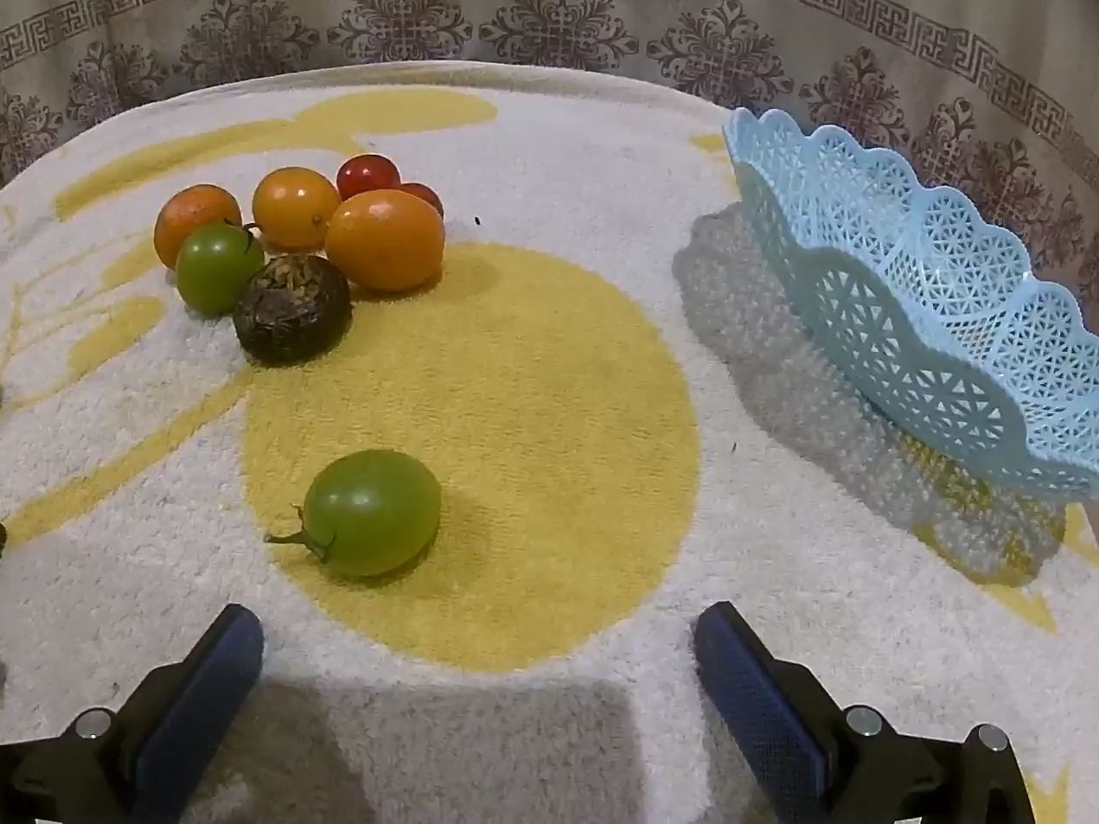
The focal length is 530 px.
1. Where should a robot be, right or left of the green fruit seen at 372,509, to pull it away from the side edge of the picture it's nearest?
right
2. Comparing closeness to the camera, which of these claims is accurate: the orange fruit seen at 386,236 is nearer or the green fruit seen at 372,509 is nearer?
the green fruit is nearer
